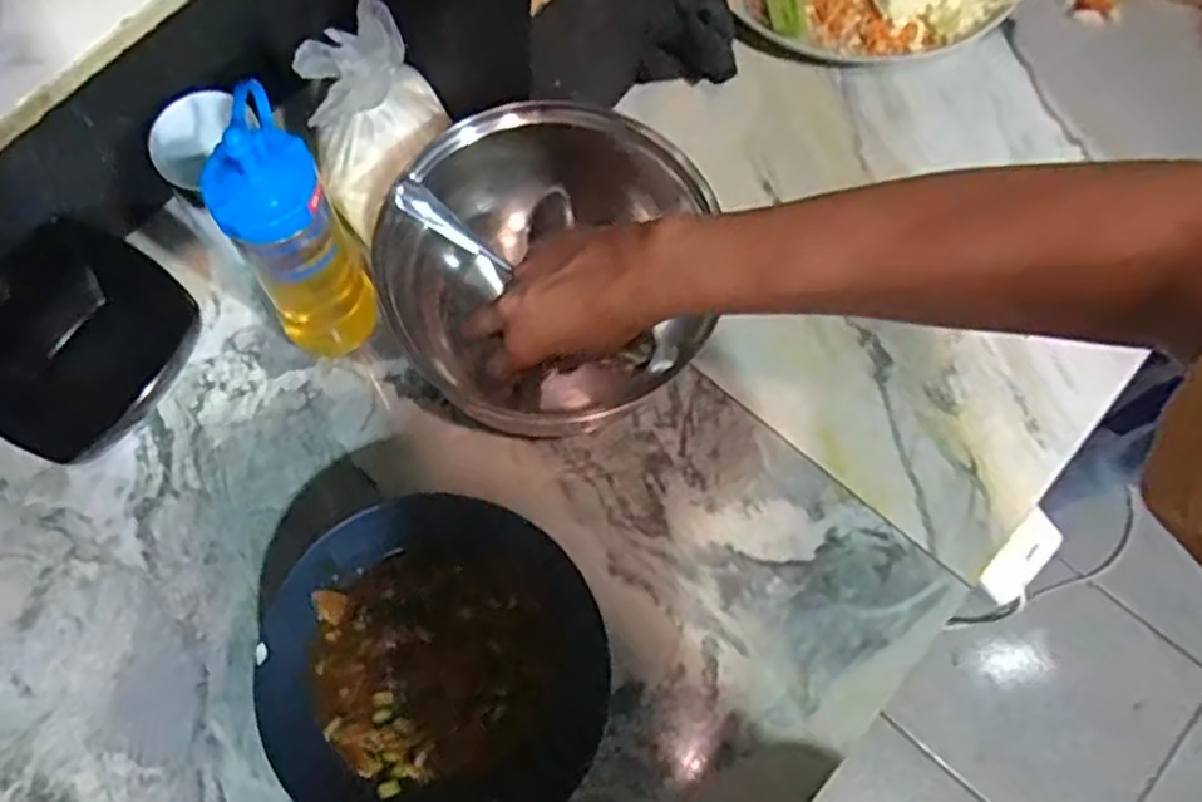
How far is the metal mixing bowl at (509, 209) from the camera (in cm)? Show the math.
Edge pixels: (380, 211), (719, 211)
Actual span ≈ 22.1 cm
Span in the image = 719 - 380 = 339 px
Focal length ≈ 830 px
Distance from the camera = focal length * actual span / span in the image = 830 * 22.1 / 339 = 54.1 cm
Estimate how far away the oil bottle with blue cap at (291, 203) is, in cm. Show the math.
Edge pixels: (232, 105), (374, 329)
Actual span ≈ 16.0 cm
Span in the image = sqrt((374 - 232)^2 + (329 - 105)^2) = 265 px
Distance from the camera = focal length * actual span / span in the image = 830 * 16.0 / 265 = 50.1 cm
